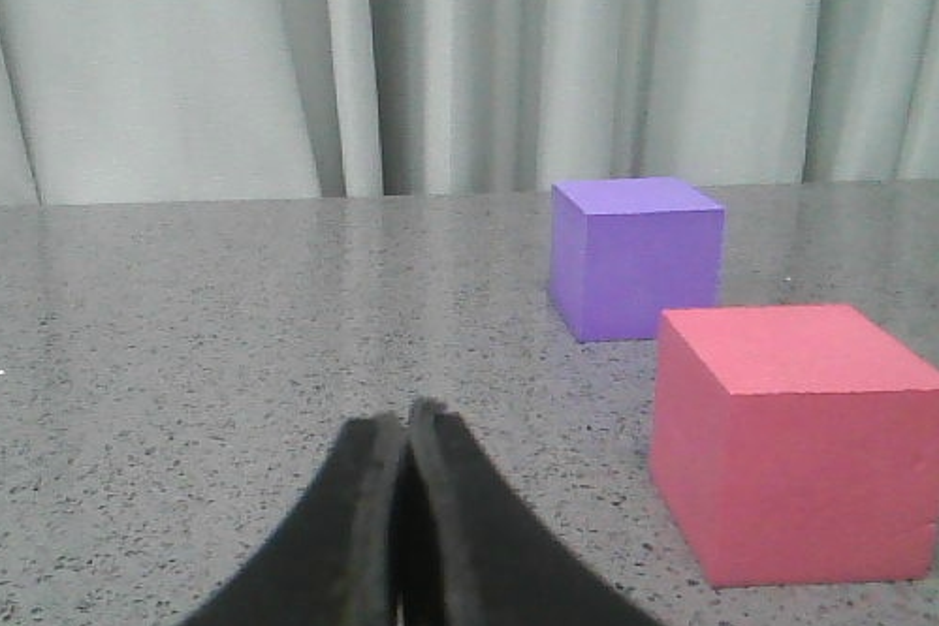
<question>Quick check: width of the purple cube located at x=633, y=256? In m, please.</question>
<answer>Approx. 0.081 metres.</answer>
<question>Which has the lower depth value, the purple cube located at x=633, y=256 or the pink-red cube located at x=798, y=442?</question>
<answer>The pink-red cube.</answer>
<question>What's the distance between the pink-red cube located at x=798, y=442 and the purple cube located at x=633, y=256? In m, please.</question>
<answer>Approx. 0.166 metres.</answer>
